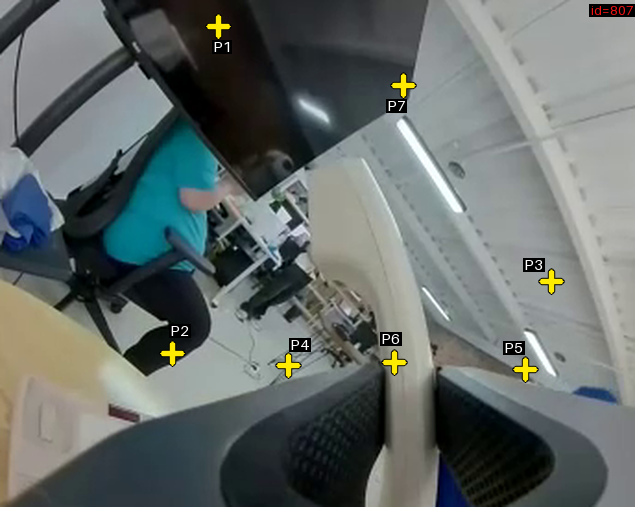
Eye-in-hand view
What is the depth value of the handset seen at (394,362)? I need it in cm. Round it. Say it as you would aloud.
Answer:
ten centimetres
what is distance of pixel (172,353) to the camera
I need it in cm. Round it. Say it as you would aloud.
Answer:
one hundred fourteen centimetres
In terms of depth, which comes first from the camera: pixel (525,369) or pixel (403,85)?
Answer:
pixel (403,85)
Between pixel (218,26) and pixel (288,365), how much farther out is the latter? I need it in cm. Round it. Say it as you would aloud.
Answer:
two hundred sixty-seven centimetres
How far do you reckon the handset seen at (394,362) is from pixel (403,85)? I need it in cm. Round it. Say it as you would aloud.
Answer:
one hundred four centimetres
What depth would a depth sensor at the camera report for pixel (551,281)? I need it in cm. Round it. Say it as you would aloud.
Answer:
two hundred forty-three centimetres
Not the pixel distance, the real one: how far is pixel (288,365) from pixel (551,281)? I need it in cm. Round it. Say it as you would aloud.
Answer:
three hundred fifteen centimetres
